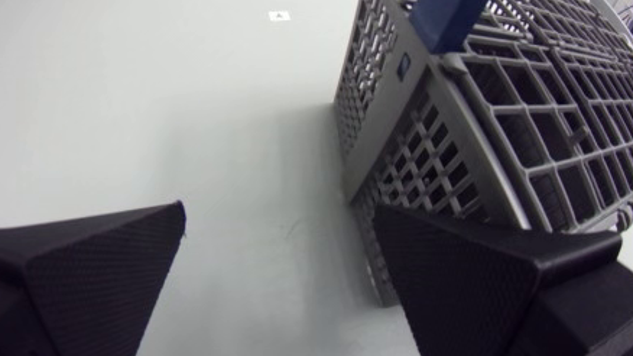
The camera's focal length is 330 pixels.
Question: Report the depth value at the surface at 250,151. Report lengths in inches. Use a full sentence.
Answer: From the lens, the surface at 250,151 is about 7.8 in away.

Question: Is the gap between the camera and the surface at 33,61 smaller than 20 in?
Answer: Yes.

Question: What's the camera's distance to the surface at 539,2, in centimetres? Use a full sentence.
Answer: The distance between the lens and the surface at 539,2 is 13.5 cm.

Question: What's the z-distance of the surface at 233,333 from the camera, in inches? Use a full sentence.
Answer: The surface at 233,333 is at a depth of 5.9 in.

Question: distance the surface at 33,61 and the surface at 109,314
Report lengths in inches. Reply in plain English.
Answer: Straight-line distance, the surface at 33,61 to the surface at 109,314: 11.1 in.

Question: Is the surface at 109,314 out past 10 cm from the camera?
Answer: No.

